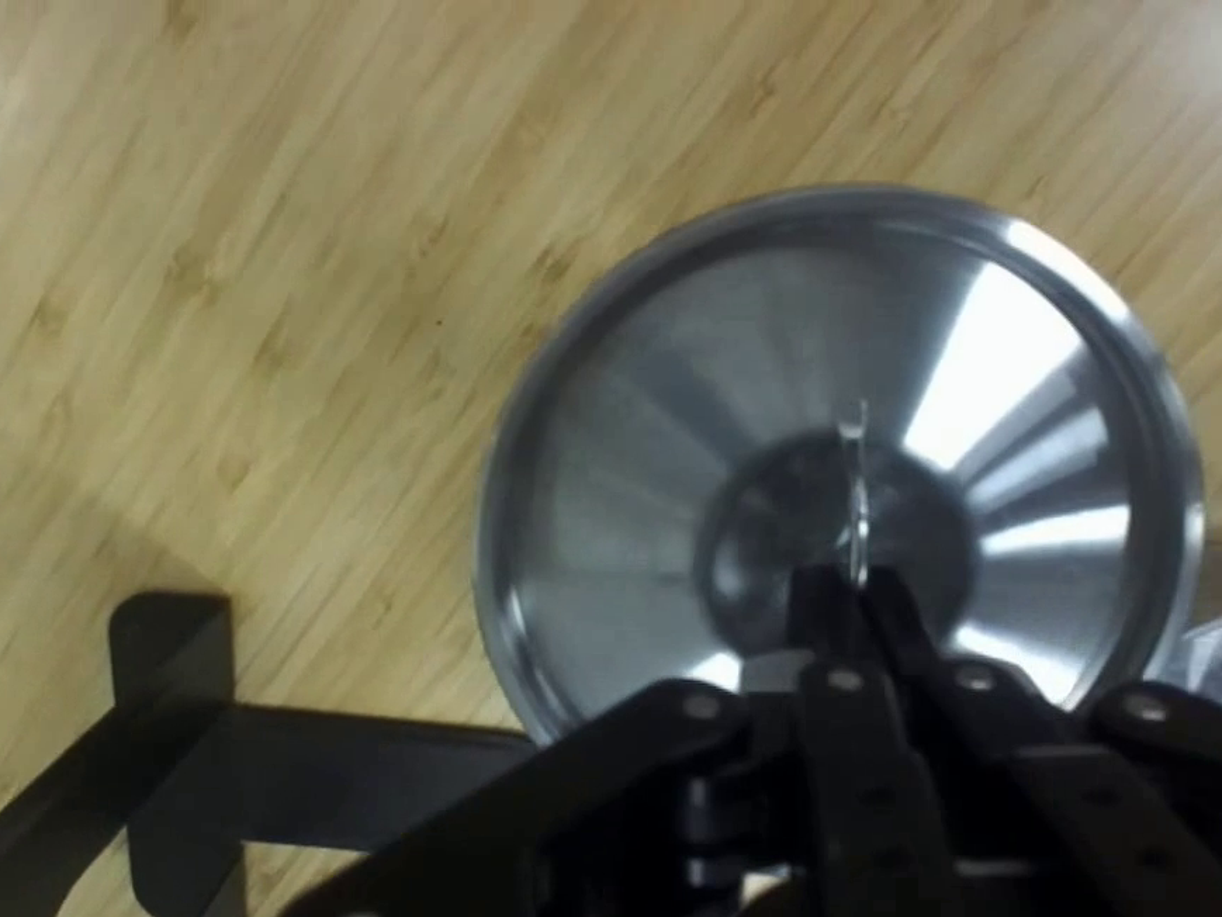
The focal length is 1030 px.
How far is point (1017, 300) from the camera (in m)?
0.167
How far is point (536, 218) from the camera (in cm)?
26.9
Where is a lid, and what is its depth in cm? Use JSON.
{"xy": [643, 407], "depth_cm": 17.4}
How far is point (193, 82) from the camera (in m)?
0.263
